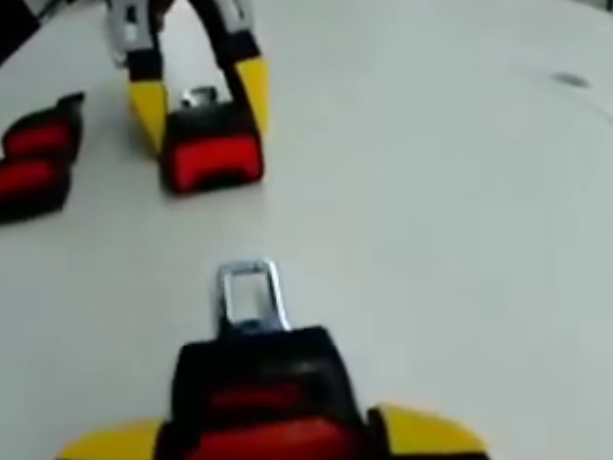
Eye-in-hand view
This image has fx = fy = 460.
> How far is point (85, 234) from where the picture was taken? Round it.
21 centimetres
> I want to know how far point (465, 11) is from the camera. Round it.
61 centimetres
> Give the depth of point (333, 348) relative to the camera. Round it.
12 centimetres
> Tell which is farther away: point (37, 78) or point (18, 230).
point (37, 78)
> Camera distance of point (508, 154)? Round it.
26 centimetres
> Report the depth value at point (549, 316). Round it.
16 centimetres
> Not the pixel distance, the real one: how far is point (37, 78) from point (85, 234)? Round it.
37 centimetres
